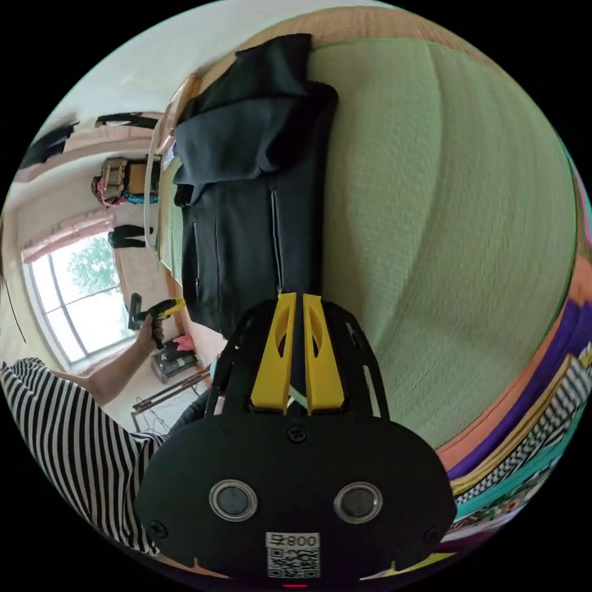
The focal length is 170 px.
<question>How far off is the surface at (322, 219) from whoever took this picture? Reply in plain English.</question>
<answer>It's roughly 19.8 centimeters from the lens.</answer>
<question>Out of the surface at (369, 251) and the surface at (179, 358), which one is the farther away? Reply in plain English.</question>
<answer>The farther one is the surface at (179, 358).</answer>
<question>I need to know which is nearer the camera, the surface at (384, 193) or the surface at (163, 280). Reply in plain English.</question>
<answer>The surface at (384, 193).</answer>
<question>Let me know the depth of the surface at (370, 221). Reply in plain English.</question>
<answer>It's about 16.1 centimeters away.</answer>
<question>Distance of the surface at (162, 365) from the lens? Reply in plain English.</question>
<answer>Around 328.0 centimeters.</answer>
